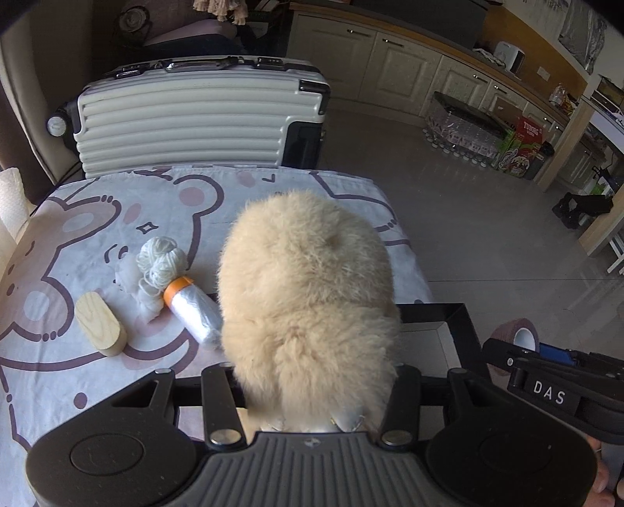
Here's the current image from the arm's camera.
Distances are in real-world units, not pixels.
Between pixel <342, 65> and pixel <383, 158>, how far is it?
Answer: The Euclidean distance from pixel <383, 158> to pixel <342, 65> measures 515 mm.
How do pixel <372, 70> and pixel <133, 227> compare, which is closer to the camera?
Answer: Of pixel <372, 70> and pixel <133, 227>, the lower depth value goes to pixel <133, 227>.
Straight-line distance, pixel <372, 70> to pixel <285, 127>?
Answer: Measured in 3D, the distance from pixel <372, 70> to pixel <285, 127> is 969 mm.
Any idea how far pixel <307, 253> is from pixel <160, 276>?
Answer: A string stretched from pixel <307, 253> to pixel <160, 276> would measure 259 mm.
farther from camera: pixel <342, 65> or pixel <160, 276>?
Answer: Comparing pixel <342, 65> with pixel <160, 276>, the object at greater depth is pixel <342, 65>.
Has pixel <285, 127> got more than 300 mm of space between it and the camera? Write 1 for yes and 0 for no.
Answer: 1
